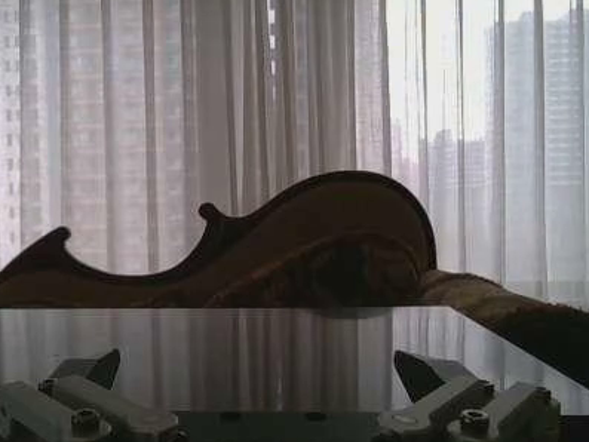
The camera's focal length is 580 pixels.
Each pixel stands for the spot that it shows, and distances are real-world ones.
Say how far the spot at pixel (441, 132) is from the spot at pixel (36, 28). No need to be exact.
192 cm
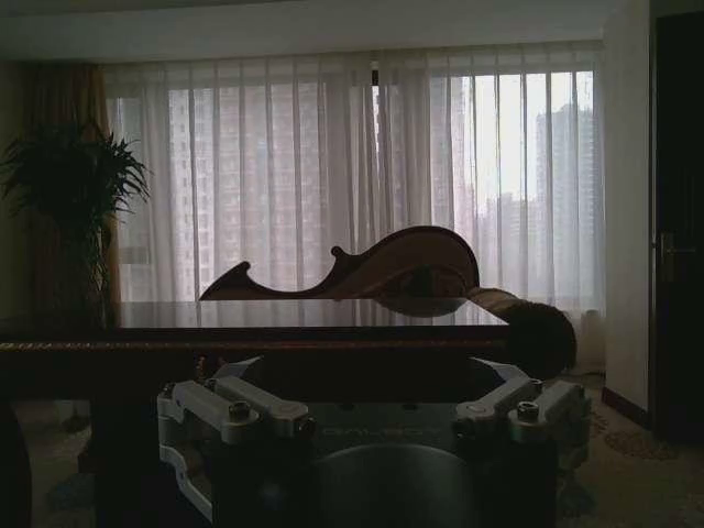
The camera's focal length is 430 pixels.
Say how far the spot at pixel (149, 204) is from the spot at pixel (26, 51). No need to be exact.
116 cm
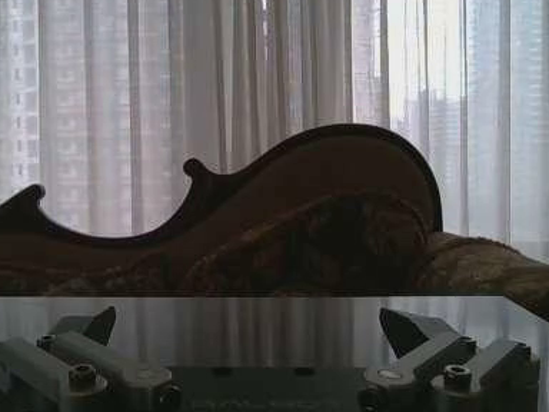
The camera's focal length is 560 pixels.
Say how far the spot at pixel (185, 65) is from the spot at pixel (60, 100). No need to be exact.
57 cm
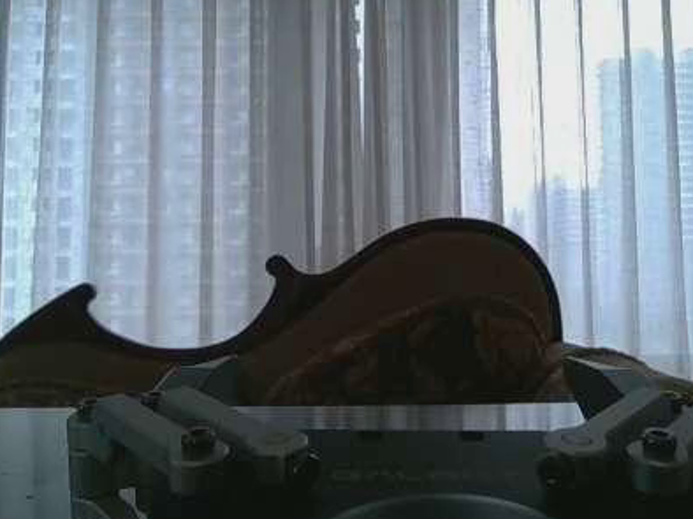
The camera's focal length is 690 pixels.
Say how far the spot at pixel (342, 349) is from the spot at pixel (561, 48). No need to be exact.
156 cm
